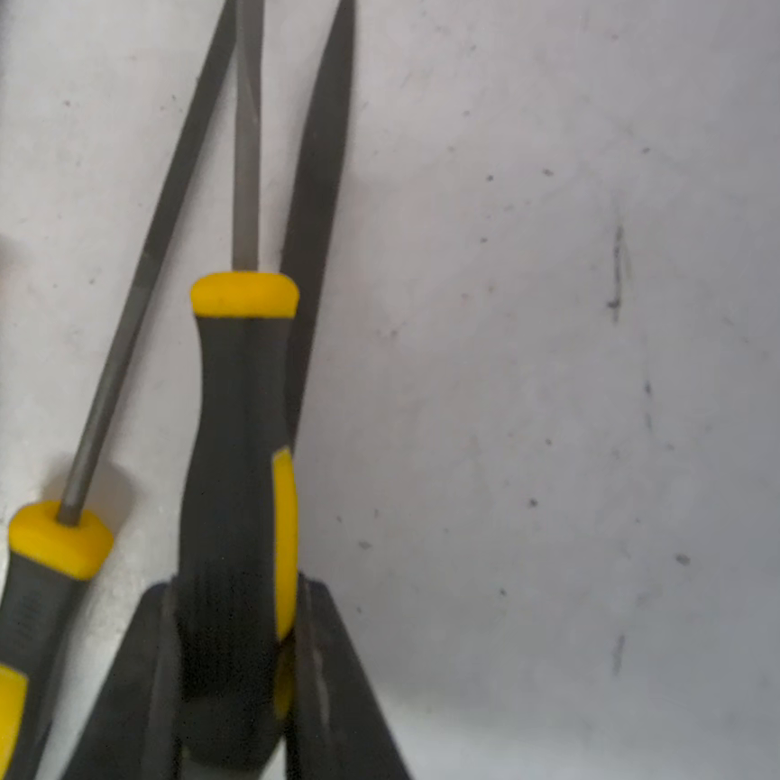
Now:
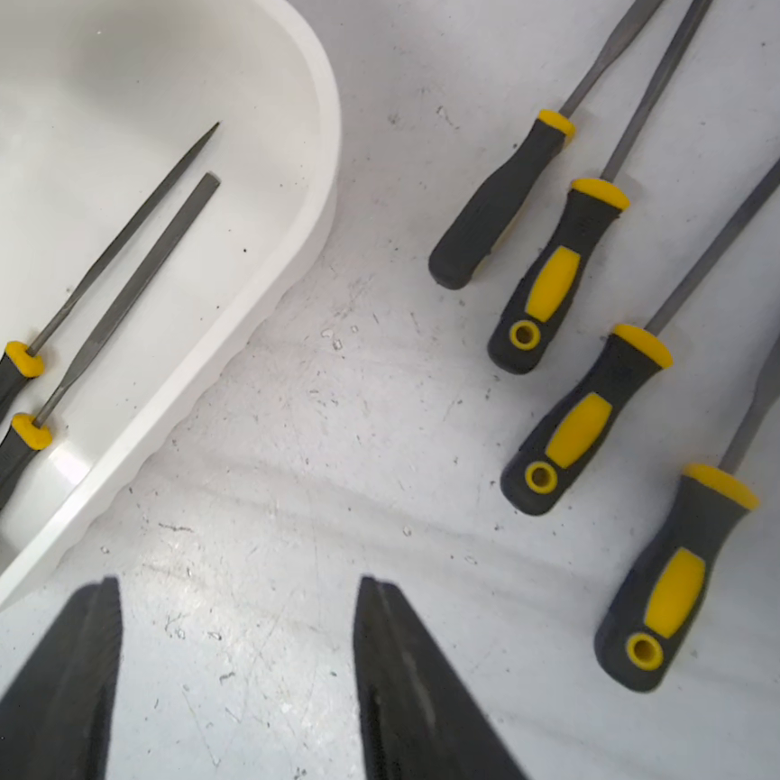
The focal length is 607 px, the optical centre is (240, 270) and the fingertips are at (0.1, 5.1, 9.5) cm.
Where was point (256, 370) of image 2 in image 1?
out of view
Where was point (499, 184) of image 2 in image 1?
out of view
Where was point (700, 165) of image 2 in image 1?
[82, 179]
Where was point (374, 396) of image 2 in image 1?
out of view
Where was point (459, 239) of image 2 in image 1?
out of view
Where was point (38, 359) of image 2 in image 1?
out of view
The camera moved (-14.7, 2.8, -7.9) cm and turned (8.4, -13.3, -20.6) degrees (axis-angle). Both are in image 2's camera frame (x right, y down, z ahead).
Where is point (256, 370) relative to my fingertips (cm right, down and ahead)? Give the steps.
In image 1: out of view, so can't triangulate
Depth: about 23.0 cm
Right of the camera: about 0.6 cm
Down from the camera: about 3.5 cm
From the fingertips = (right, down, depth) - fingertips = (0.6, 3.5, 23.0) - (0.1, 5.1, 9.5) = (0.5, -1.6, 13.5) cm
If I closed now, would that point be between the fingertips? no
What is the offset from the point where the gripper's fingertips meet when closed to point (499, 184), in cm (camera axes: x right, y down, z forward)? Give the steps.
In image 1: out of view, so can't triangulate
Depth: about 19.9 cm
Right of the camera: about 8.5 cm
Down from the camera: about -2.6 cm
From the fingertips = (right, down, depth) - fingertips = (8.5, -2.6, 19.9) - (0.1, 5.1, 9.5) = (8.4, -7.7, 10.4) cm
If I closed now, would that point be between the fingertips? no
